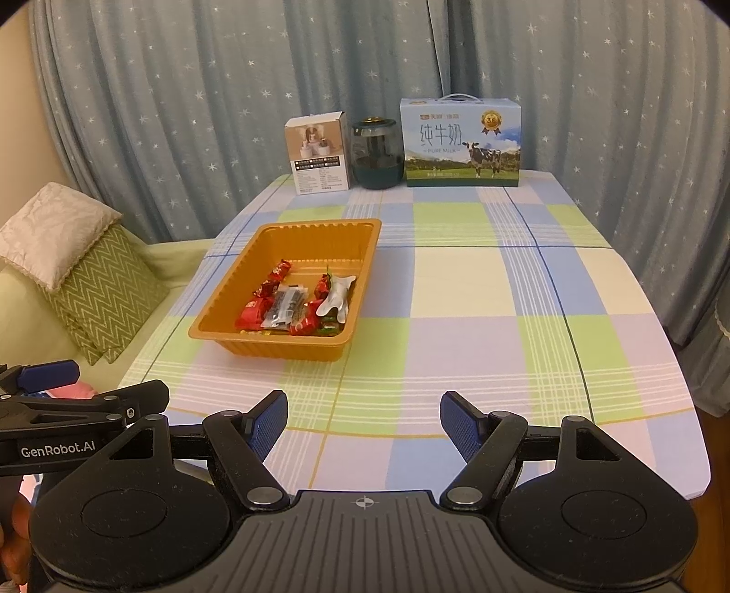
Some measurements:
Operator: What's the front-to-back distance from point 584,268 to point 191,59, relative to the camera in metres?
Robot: 0.249
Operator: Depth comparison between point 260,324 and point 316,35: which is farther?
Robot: point 316,35
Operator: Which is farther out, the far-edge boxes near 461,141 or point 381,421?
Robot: far-edge boxes near 461,141
